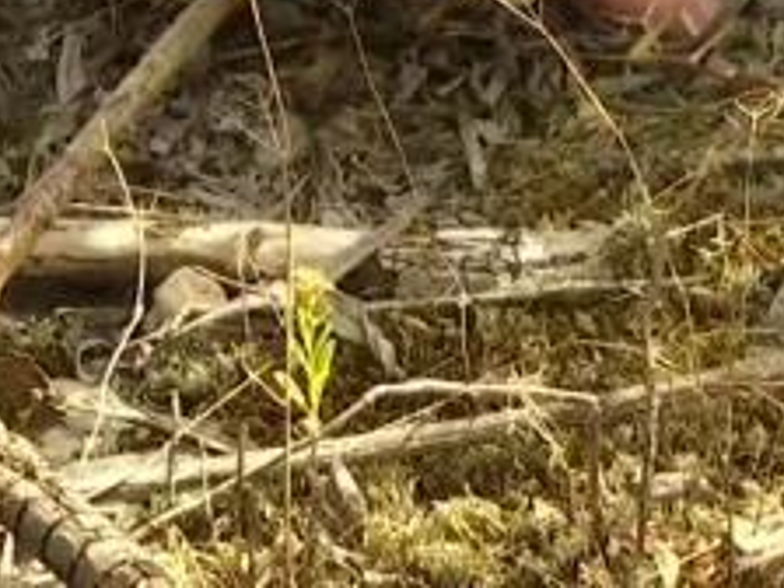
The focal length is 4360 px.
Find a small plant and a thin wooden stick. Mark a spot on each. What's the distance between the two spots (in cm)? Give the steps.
Small plant: at (309, 348), depth ≈ 71.8 cm
Thin wooden stick: at (540, 407), depth ≈ 77.8 cm
Gap in the image plane ≈ 4.1 cm
Depth gap = 77.8 - 71.8 = 6.0 cm
Distance = √(gap in the image plane² + depth gap²) = √(4.1² + 6.0²) = 7.3 cm
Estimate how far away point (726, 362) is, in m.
0.794
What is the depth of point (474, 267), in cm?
81.8
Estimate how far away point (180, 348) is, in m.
0.807
